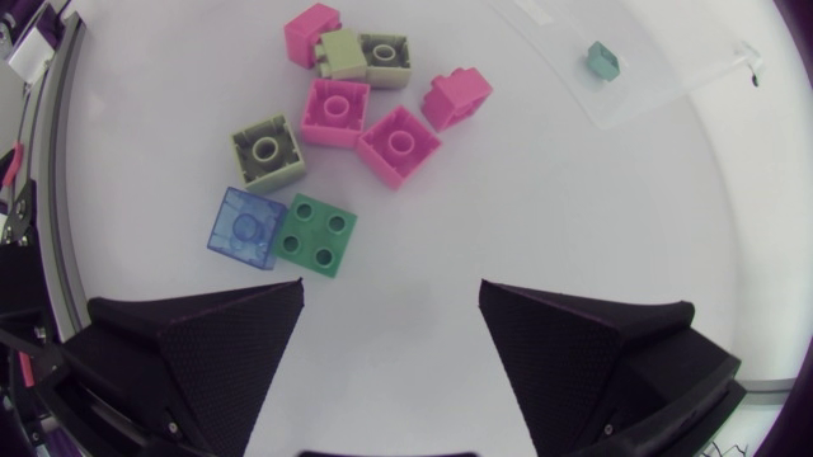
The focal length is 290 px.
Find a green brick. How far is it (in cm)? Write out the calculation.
Location: (318, 226)
Endpoints: (283, 223), (346, 247)
Apparent span = sqrt((346 - 283)**2 + (247 - 223)**2) = 67 px
Actual span ~ 3.1 cm
Distance = focal length * actual span / apparent span = 290 * 3.1 / 67 = 13.4 cm
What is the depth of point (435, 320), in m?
0.148
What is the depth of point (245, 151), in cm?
13.3
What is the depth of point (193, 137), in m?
0.143
